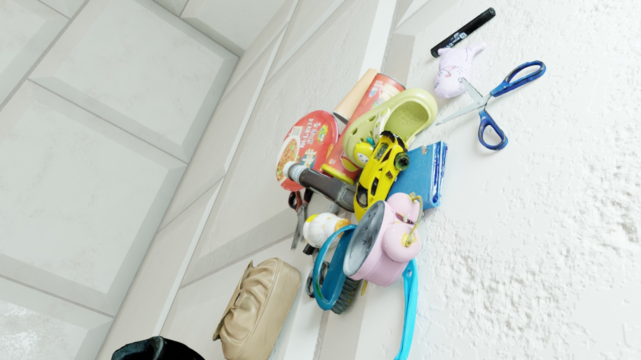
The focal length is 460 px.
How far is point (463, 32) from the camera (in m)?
0.800
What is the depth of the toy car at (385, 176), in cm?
71.2
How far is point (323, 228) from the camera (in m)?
0.783
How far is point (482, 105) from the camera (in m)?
0.637
